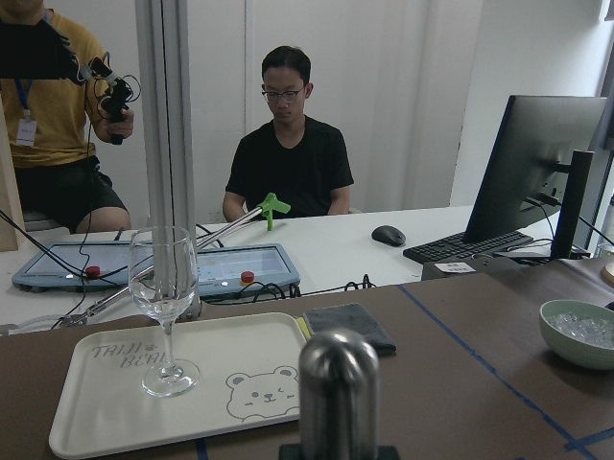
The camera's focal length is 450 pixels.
Prompt: Quick one: depth of the spot at x=534, y=376 in inches? Round it.
Response: 24 inches

Prompt: What depth does the camera see the spot at x=329, y=19 at in inches? Round it.
Response: 101 inches

Prompt: closest to cam between the spot at x=296, y=86 and the spot at x=168, y=44?
Response: The spot at x=168, y=44

Prompt: which is nearer, the spot at x=451, y=259 or the spot at x=179, y=335
Response: The spot at x=179, y=335

Prompt: How far does the spot at x=592, y=273 lie from the point of view of this shot in inches? Round it.
Response: 37 inches

Prompt: From the spot at x=296, y=86, how far is the spot at x=329, y=19 in inches? Round it.
Response: 44 inches

Prompt: Roughly how far is the spot at x=168, y=44 from the spot at x=592, y=273 in the actual scene in inches? Round it.
Response: 36 inches

